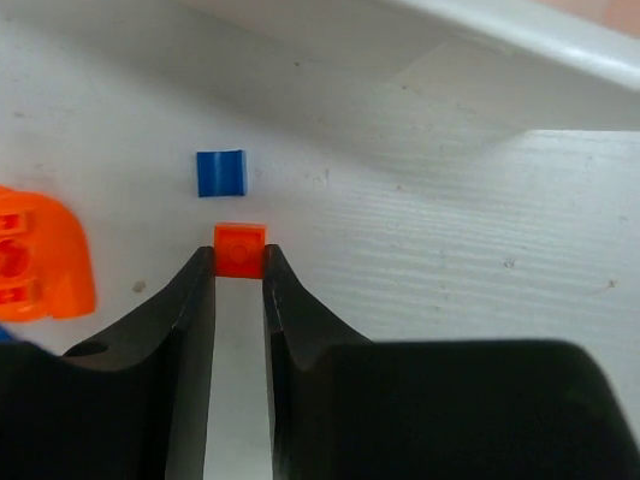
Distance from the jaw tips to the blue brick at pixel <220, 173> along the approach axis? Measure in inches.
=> 1.2 in
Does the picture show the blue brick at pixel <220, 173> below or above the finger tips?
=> above
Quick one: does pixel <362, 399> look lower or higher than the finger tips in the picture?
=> lower
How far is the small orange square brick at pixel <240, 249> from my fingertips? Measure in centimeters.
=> 0.2 cm
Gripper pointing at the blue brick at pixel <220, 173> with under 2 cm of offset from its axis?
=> yes
